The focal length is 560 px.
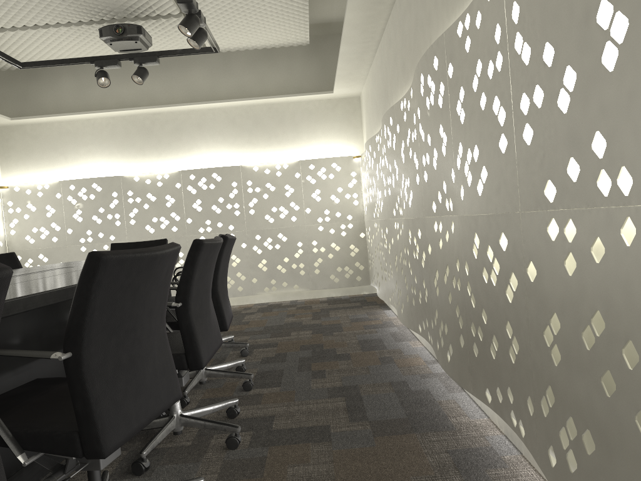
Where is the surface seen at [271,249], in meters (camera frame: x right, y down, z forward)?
(-0.48, 0.09, 5.55)

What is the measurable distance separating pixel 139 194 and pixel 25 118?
129 cm

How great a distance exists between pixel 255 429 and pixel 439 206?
3.86 feet

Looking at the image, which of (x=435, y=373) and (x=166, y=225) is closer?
(x=435, y=373)

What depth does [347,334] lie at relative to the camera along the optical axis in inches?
148

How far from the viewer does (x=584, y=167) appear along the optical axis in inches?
42.7

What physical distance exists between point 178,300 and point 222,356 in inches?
64.5

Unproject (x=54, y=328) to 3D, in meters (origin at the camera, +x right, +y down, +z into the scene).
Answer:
(-0.97, 0.32, 2.03)

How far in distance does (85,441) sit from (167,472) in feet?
2.35

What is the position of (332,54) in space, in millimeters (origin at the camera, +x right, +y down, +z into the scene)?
(124, -1887, 5645)

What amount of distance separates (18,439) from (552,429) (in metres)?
1.20

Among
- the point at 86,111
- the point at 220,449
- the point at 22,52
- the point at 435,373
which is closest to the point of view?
the point at 220,449

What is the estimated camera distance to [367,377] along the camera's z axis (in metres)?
2.72

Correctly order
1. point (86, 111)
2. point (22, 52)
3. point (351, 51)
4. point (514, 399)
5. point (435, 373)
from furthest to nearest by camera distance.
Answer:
point (86, 111)
point (22, 52)
point (351, 51)
point (435, 373)
point (514, 399)

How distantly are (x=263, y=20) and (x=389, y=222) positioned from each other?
214cm

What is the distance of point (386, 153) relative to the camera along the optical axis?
3.61 metres

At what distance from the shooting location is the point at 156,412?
1422 mm

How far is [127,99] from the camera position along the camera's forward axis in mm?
5630

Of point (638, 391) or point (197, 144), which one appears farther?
point (197, 144)

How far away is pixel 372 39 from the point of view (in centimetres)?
388

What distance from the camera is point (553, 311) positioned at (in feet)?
4.12

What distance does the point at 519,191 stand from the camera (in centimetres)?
139

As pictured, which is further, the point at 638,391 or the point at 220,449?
the point at 220,449
